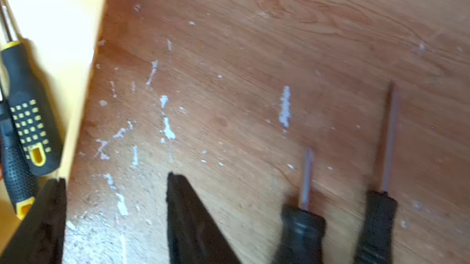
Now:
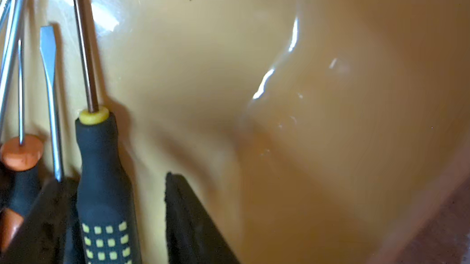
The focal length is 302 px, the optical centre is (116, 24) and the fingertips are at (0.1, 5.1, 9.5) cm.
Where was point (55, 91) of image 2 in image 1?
out of view
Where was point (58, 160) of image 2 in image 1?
out of view
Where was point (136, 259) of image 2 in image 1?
[48, 125]
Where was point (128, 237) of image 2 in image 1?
[37, 109]
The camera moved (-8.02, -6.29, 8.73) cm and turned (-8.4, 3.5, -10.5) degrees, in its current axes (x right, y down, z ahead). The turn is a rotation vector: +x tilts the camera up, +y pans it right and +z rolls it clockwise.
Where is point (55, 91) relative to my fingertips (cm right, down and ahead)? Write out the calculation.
Same point in image 1: out of view, so can't triangulate
Depth ≈ 14.4 cm
Right of the camera ≈ -2.9 cm
Down from the camera ≈ 3.0 cm
Offset = (right, down, depth) - fingertips = (-2.9, 3.0, 14.4) - (0.1, 5.1, 9.5) = (-3.0, -2.1, 4.9) cm
Would the fingertips close on that exact spot? no
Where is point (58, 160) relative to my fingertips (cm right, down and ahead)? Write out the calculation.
Same point in image 1: out of view, so can't triangulate
Depth ≈ 14.6 cm
Right of the camera ≈ -2.8 cm
Down from the camera ≈ 6.2 cm
Offset = (right, down, depth) - fingertips = (-2.8, 6.2, 14.6) - (0.1, 5.1, 9.5) = (-2.9, 1.1, 5.1) cm
Would the fingertips close on that exact spot? no
